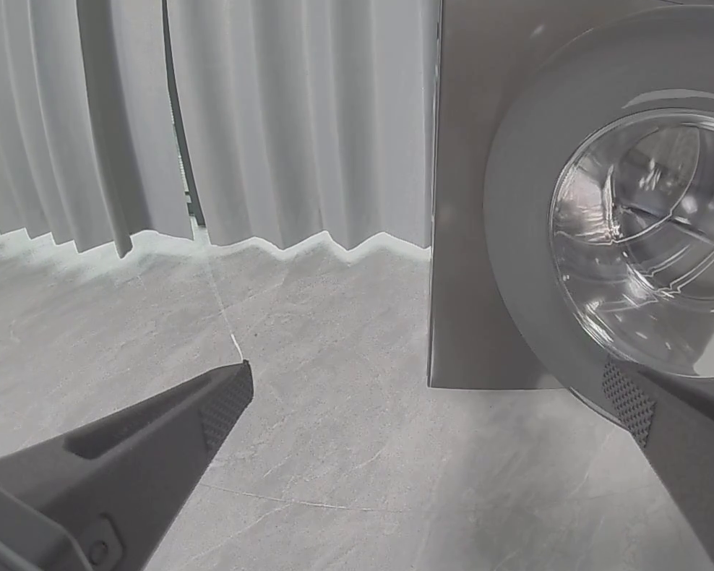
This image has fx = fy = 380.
For this image, determine the depth of point x=242, y=292. Use centimeters. Answer in JSON. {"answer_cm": 105.2}
For this image, determine the depth of point x=337, y=286. Use centimeters. Answer in JSON. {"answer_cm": 105.0}
For this image, determine the depth of point x=164, y=170. Use centimeters. Answer in JSON. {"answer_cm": 103.9}
For this image, determine the depth of point x=74, y=160. Use centimeters. Answer in JSON. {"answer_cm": 93.6}
